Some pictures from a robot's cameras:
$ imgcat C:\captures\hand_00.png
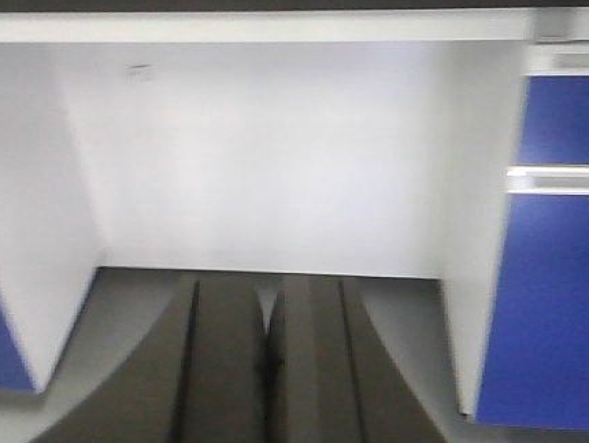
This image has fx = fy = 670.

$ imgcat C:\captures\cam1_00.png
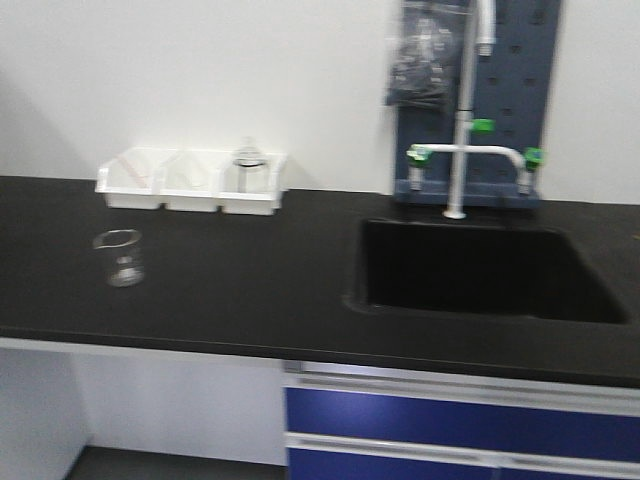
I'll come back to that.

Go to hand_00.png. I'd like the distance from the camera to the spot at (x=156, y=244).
About 1.352 m.
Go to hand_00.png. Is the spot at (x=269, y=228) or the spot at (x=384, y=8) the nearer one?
The spot at (x=384, y=8).
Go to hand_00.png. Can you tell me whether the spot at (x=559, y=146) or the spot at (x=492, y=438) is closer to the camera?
The spot at (x=559, y=146).
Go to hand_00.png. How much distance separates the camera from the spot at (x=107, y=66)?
About 1.076 m.
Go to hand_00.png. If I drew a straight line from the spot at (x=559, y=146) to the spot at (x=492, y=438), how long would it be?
About 0.594 m.
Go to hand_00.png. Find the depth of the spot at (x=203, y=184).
About 1.234 m.
